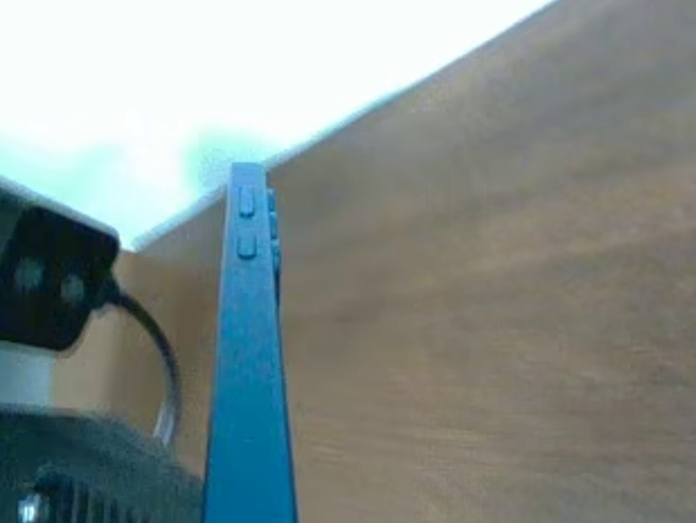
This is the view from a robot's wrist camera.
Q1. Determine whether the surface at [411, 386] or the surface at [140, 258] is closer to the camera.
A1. The surface at [411, 386] is closest.

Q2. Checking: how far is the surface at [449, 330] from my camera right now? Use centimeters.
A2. Approximately 41.0 cm.

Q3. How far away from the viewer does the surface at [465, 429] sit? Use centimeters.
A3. Estimated at 37.8 cm.

